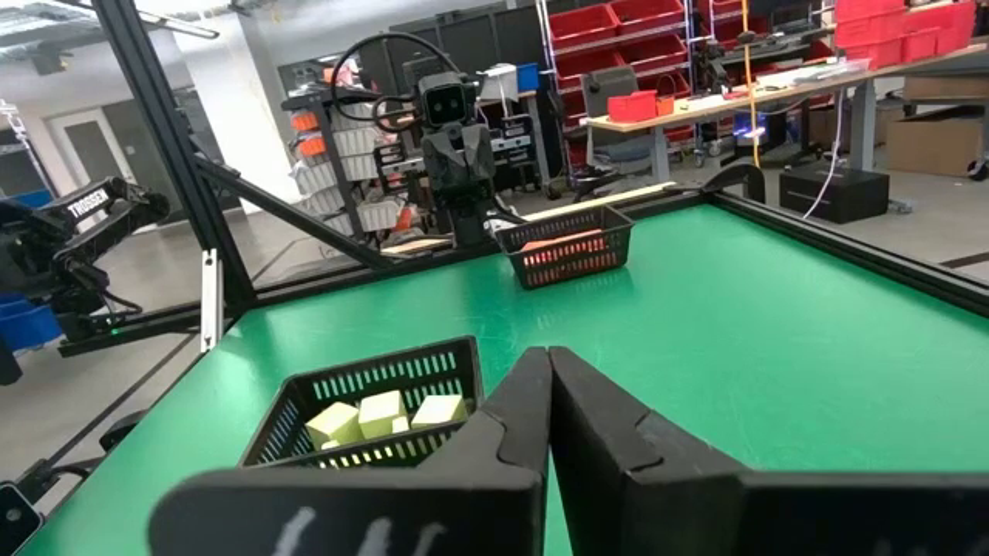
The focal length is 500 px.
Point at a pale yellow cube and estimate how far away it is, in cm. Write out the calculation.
Location: (438, 403)
Edges: (417, 413), (464, 404)
Apparent span = √((464 - 417)² + (413 - 404)²) = 48 px
Physical span ≈ 3.3 cm
Distance from the camera = focal length · physical span / apparent span = 500 · 3.3 / 48 = 34.4 cm
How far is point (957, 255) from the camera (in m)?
2.137
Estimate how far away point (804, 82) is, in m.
2.446
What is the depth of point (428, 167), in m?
0.549
